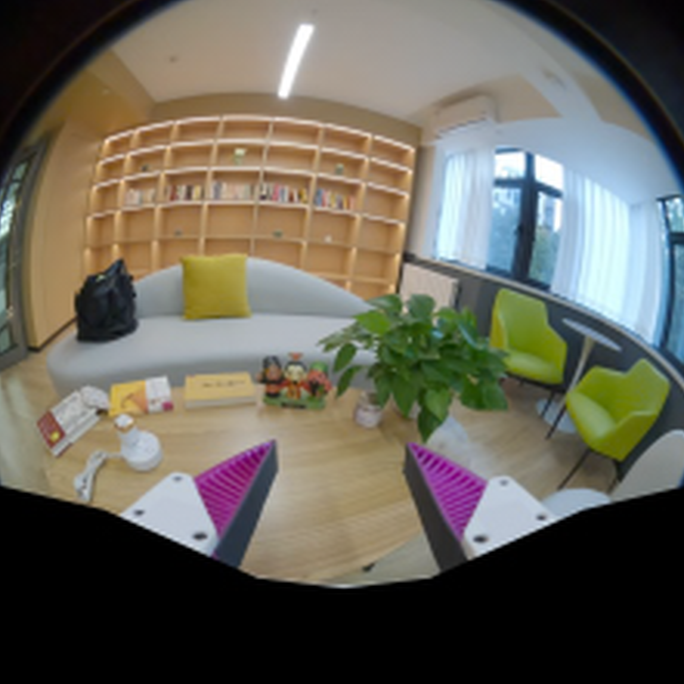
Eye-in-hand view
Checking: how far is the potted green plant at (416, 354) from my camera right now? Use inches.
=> 23.0 inches.
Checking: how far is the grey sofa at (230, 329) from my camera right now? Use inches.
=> 49.7 inches.
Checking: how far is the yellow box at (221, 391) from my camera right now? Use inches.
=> 26.5 inches.
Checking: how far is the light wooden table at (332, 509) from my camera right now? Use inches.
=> 16.9 inches.
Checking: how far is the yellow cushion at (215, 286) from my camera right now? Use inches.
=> 53.2 inches.
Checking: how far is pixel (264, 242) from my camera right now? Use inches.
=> 106.8 inches.
